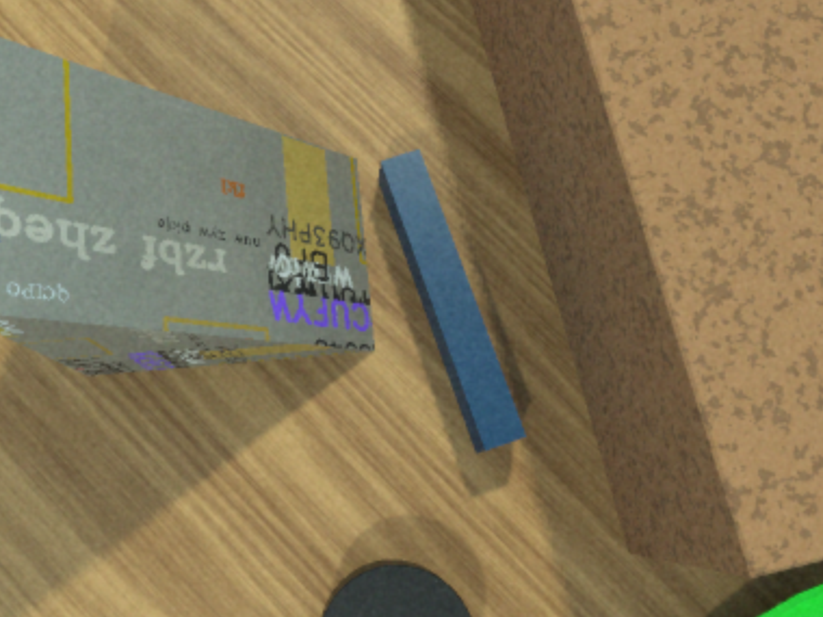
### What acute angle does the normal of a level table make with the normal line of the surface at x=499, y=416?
0 deg

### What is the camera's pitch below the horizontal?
79 deg

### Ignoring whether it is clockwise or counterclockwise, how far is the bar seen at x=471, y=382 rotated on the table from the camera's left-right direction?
71 deg

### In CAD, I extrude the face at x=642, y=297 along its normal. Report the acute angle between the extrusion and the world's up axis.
90 deg

